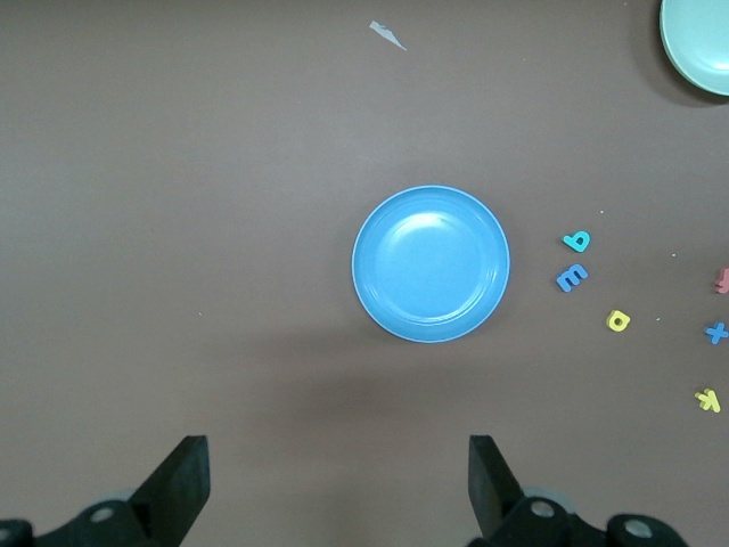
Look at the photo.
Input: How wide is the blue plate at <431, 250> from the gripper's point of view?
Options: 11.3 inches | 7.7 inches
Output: 7.7 inches
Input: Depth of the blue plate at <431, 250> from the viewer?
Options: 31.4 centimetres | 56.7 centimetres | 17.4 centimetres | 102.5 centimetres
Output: 56.7 centimetres
